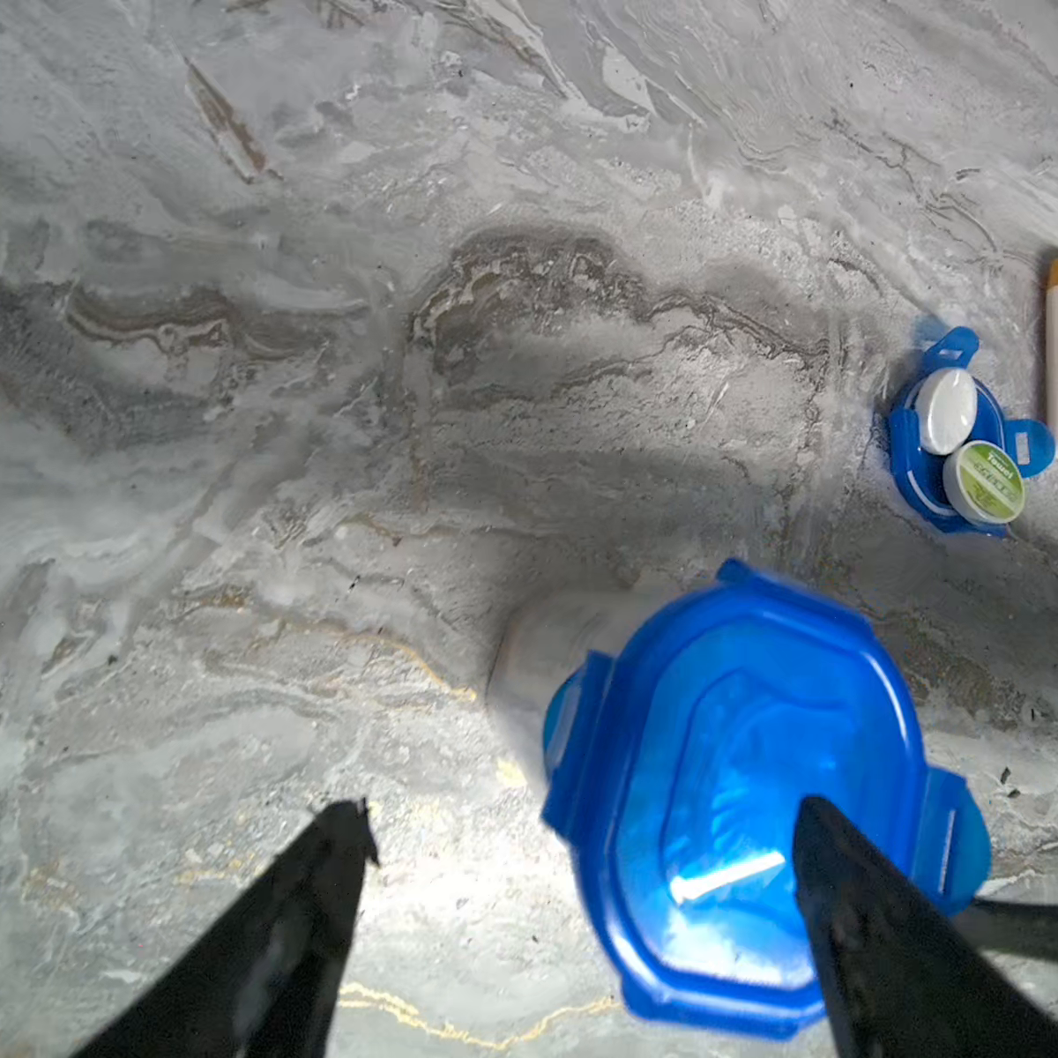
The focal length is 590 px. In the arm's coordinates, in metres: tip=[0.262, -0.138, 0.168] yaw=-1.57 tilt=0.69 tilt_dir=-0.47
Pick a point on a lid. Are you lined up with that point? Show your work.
Lid: pixel (738, 779)
Going straight down, the gripper lands at: (549, 798)
Gap right in the image ≈ 0.039 m
Gap up in the image ≈ 0.001 m
Image right, in the arm's axes = (cos(yaw), sin(yaw)) = (cos(-1.57), sin(-1.57)) = (0.001, -1.000)
Image up, in the arm's axes = (-sin(yaw), cos(yaw)) = (1.000, 0.001)
Move = gap right * image right + gap up * image up = 0.039 * (0.001, -1.000) + 0.001 * (1.000, 0.001) = (0.001, -0.039) m
Goal = tip + move = (0.262, -0.138) + (0.001, -0.039) = (0.263, -0.177) m
Distance to move = sqrt(0.001^2 + (-0.039)^2) = 0.039 m
Lined up (within 0.02 m)? 0.039 >= 0.02, so no
